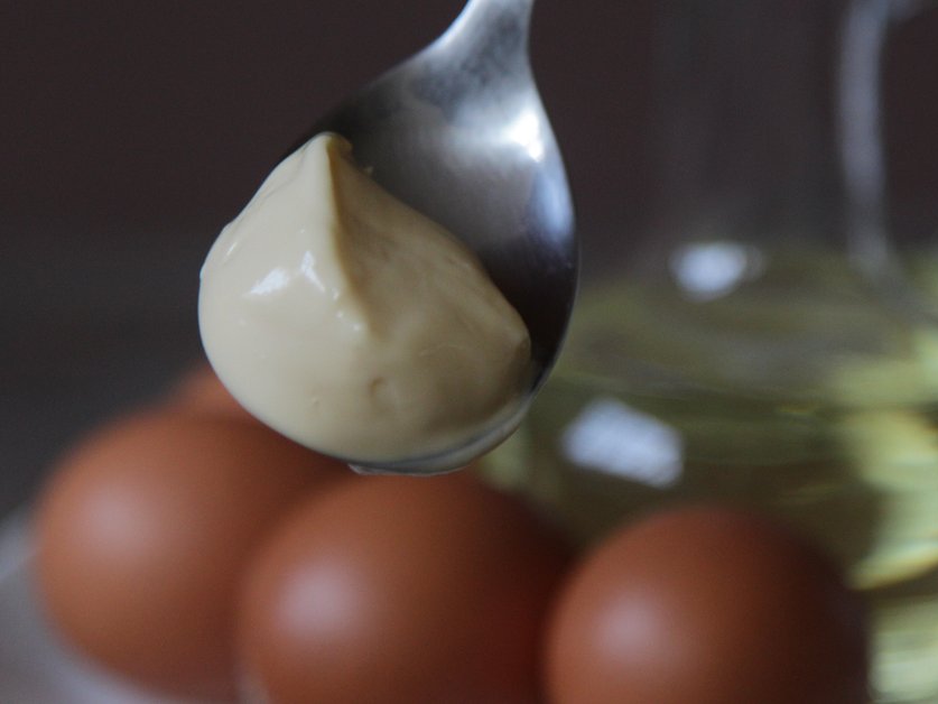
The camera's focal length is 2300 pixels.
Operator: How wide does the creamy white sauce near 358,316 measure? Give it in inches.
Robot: 1.5 in
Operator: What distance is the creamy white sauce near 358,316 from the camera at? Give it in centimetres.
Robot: 25.9 cm
